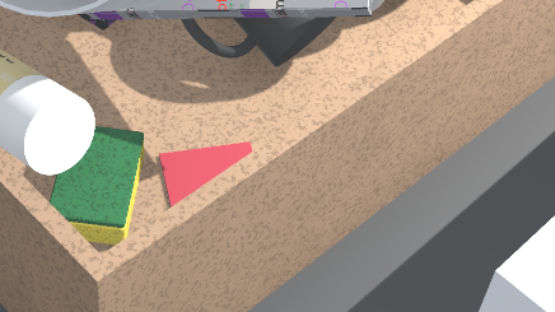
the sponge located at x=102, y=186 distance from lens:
88.4 cm.
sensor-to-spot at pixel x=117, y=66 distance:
99.6 cm.
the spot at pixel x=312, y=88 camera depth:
99.9 cm.
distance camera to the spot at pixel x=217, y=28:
103.2 cm.
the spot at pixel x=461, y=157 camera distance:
97.1 cm.
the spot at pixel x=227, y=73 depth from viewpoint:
100.2 cm.
